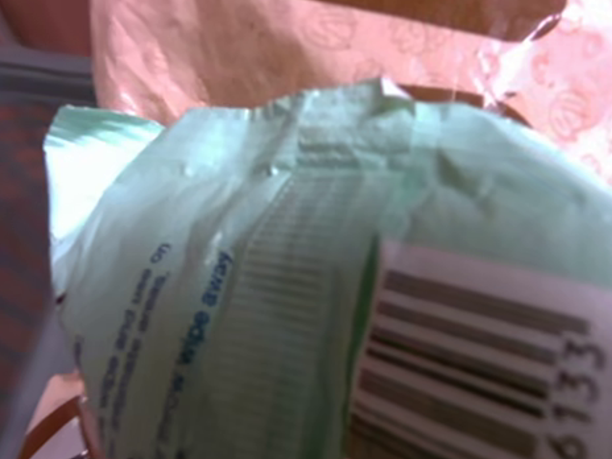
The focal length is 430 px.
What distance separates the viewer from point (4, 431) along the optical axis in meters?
0.440

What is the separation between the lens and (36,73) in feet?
1.160

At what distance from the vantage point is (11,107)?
0.375 meters

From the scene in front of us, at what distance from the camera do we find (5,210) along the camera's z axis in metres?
0.415

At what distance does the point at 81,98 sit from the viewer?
36.2 cm

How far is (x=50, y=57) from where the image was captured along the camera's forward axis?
1.165 feet

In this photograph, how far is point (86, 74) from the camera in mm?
347

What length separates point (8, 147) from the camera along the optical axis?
1.300ft

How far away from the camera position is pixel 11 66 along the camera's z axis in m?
0.353
